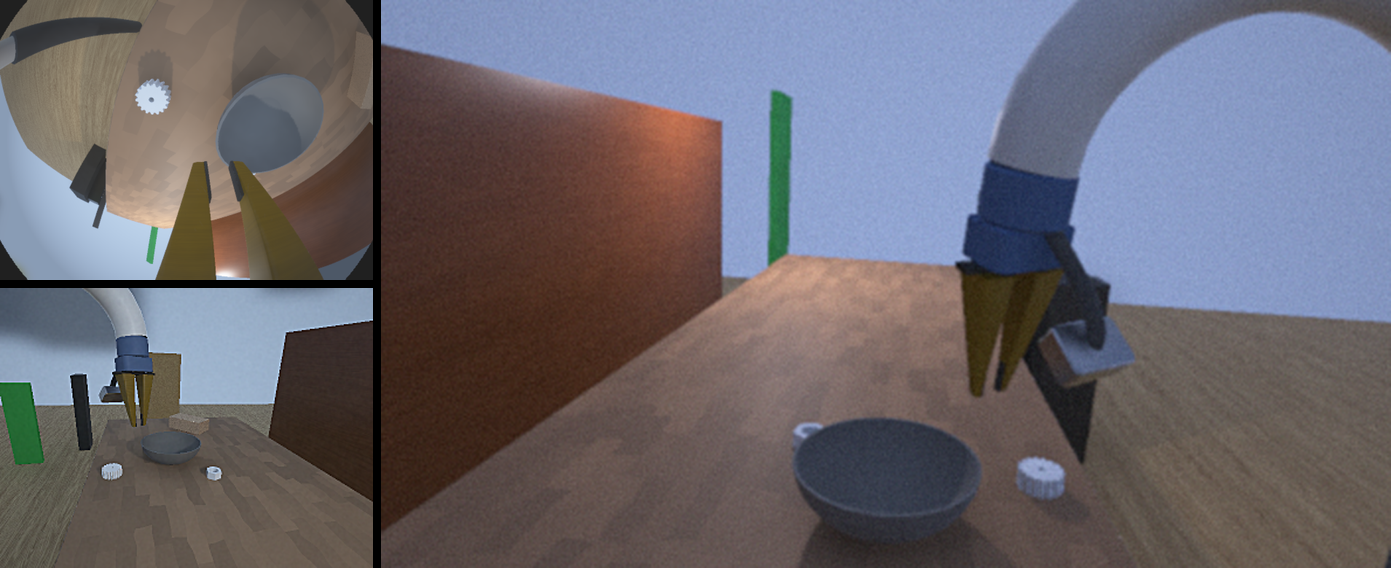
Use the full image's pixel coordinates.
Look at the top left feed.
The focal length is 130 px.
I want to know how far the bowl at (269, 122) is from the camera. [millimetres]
179mm

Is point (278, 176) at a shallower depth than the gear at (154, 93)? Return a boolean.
false

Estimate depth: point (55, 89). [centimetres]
93.0cm

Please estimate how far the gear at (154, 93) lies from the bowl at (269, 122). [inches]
6.9in

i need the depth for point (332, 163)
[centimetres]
33.2cm

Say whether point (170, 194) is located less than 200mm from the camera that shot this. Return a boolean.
false

